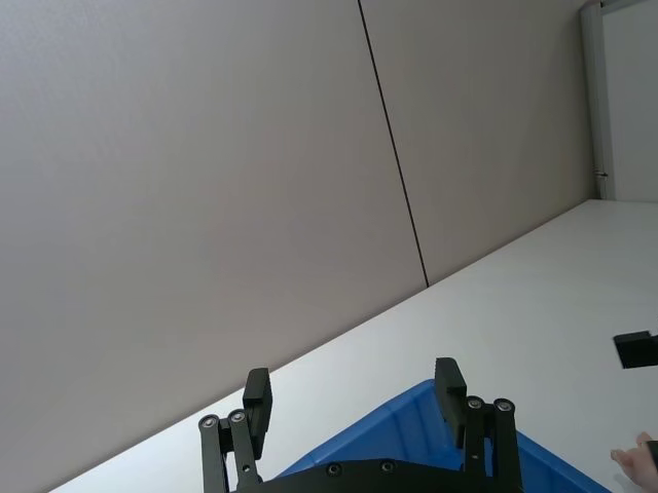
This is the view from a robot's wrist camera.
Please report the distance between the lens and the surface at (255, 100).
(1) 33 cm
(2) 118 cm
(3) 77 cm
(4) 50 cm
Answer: (4) 50 cm
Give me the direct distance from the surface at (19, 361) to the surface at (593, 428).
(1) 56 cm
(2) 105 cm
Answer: (1) 56 cm
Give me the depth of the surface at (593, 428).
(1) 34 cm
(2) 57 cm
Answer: (1) 34 cm
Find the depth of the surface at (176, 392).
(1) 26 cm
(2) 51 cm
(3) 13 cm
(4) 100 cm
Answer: (2) 51 cm
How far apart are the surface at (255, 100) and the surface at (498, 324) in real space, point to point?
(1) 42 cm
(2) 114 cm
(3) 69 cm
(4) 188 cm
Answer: (1) 42 cm
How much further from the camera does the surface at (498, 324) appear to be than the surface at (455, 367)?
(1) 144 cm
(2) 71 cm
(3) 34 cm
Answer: (3) 34 cm
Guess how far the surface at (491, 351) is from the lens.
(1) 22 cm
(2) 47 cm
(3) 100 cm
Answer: (2) 47 cm
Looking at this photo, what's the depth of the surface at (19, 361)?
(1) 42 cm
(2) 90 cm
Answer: (1) 42 cm
